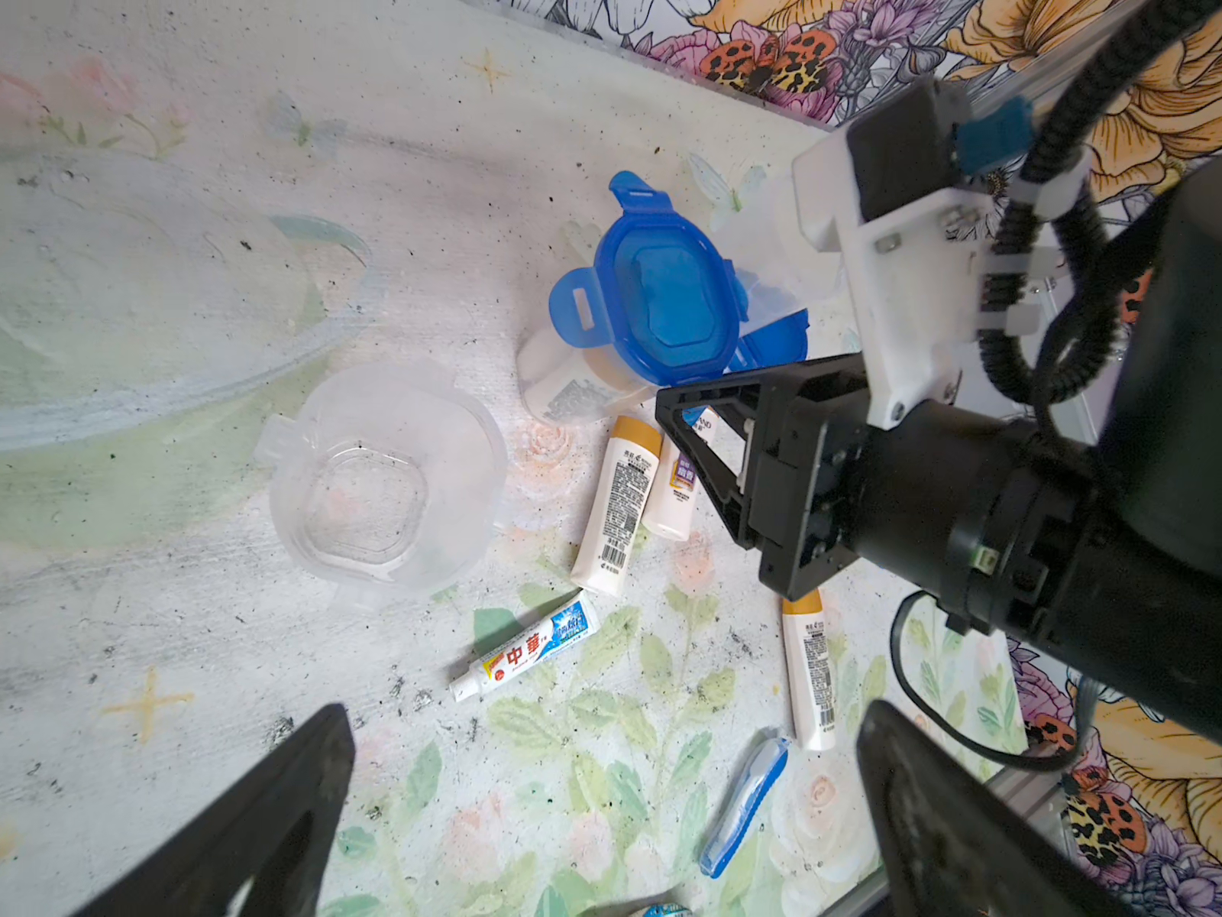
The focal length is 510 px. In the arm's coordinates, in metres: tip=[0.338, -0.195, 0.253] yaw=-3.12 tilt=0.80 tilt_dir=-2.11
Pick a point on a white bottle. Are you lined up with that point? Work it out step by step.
White bottle: pixel (630, 463)
Going straight down, the gripper lands at: (416, 604)
Gap right in the picture: about 0.137 m
Gap up in the picture: about 0.087 m
Picture right, in the arm's axes = (cos(yaw), sin(yaw)) = (cos(-3.12), sin(-3.12)) = (-1.000, -0.022)
Picture up, in the arm's axes = (-sin(yaw), cos(yaw)) = (0.022, -1.000)
Move = gap right * picture right + gap up * picture up = 0.137 * (-1.000, -0.022) + 0.087 * (0.022, -1.000) = (-0.135, -0.090) m
New position = tip + move = (0.338, -0.195) + (-0.135, -0.090) = (0.203, -0.285) m
Length of the move = sqrt((-0.135)^2 + (-0.090)^2) = 0.162 m
Lined up (within 0.02 m)? 0.162 >= 0.02, so no
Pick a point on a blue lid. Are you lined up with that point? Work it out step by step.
Blue lid: pixel (655, 300)
Going straight down, the gripper lands at: (416, 604)
Gap right in the picture: about 0.080 m
Gap up in the picture: about 0.142 m
Picture right, in the arm's axes = (cos(yaw), sin(yaw)) = (cos(-3.12), sin(-3.12)) = (-1.000, -0.022)
Picture up, in the arm's axes = (-sin(yaw), cos(yaw)) = (0.022, -1.000)
Move = gap right * picture right + gap up * picture up = 0.080 * (-1.000, -0.022) + 0.142 * (0.022, -1.000) = (-0.077, -0.144) m
New position = tip + move = (0.338, -0.195) + (-0.077, -0.144) = (0.261, -0.339) m
Length of the move = sqrt((-0.077)^2 + (-0.144)^2) = 0.163 m
Lined up (within 0.02 m)? 0.163 >= 0.02, so no
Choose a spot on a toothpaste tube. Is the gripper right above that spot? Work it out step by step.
Toothpaste tube: pixel (569, 625)
Going straight down, the gripper lands at: (416, 604)
Gap right in the picture: about 0.096 m
Gap up in the picture: about -0.016 m
Picture right, in the arm's axes = (cos(yaw), sin(yaw)) = (cos(-3.12), sin(-3.12)) = (-1.000, -0.022)
Picture up, in the arm's axes = (-sin(yaw), cos(yaw)) = (0.022, -1.000)
Move = gap right * picture right + gap up * picture up = 0.096 * (-1.000, -0.022) + (-0.016) * (0.022, -1.000) = (-0.096, 0.014) m
New position = tip + move = (0.338, -0.195) + (-0.096, 0.014) = (0.242, -0.181) m
Length of the move = sqrt((-0.096)^2 + 0.014^2) = 0.097 m
Lined up (within 0.02 m)? 0.097 >= 0.02, so no
